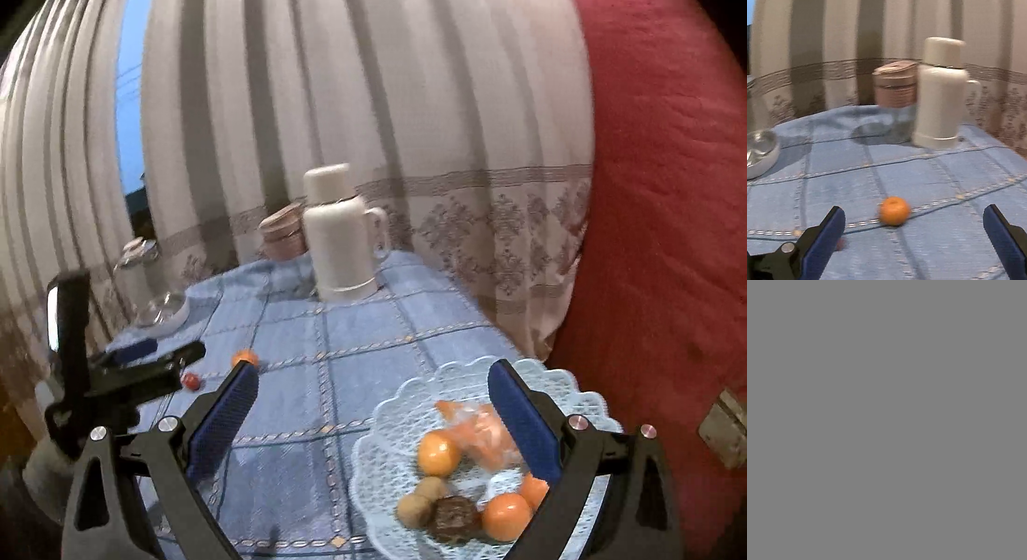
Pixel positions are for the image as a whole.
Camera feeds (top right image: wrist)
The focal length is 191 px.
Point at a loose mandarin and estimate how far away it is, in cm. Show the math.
Location: (894, 211)
Opposite edges: (878, 211), (911, 211)
Apparent size = 911 - 878 = 33 px
Physical size ≈ 4.4 cm
Distance from the camera = focal length * physical size / apparent size = 191 * 4.4 / 33 = 25.5 cm
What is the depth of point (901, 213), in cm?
23.9
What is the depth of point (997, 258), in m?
0.20
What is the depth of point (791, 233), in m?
0.21
